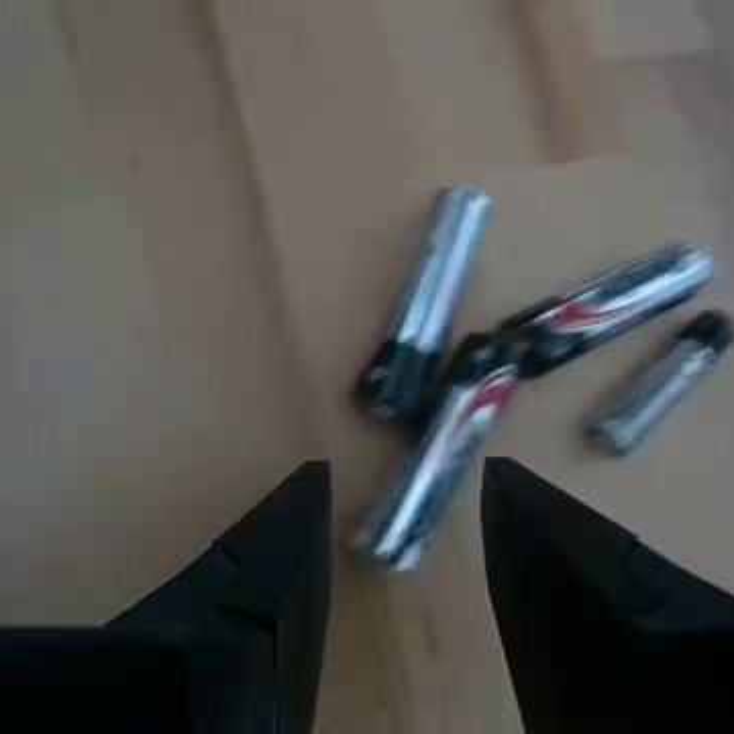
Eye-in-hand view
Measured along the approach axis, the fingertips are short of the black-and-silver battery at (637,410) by 36 millimeters.
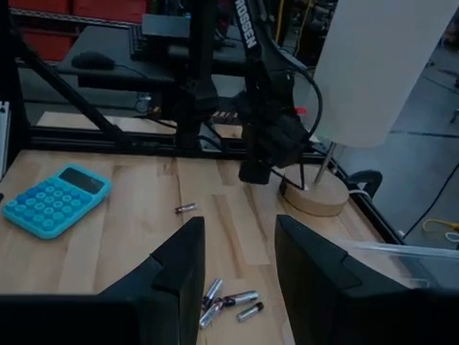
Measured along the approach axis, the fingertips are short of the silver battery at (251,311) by 238 millimeters.
